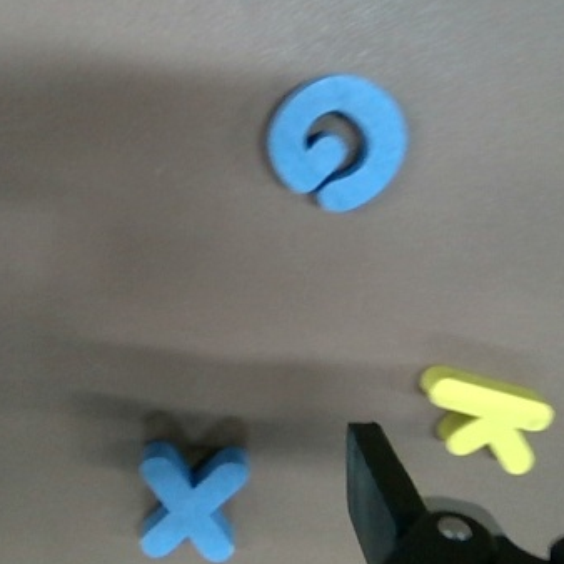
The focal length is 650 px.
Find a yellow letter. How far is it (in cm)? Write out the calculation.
Pixel: (484, 417)
Opposite edges: (467, 454), (493, 380)
Apparent span = √((493 − 467)² + (454 − 380)²) = 78 px
True span ≈ 2.1 cm
Depth = focal length × true span / apparent span = 650 × 2.1 / 78 = 17.5 cm
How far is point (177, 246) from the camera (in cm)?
16.5
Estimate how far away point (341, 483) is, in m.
0.179
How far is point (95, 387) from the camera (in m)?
0.173
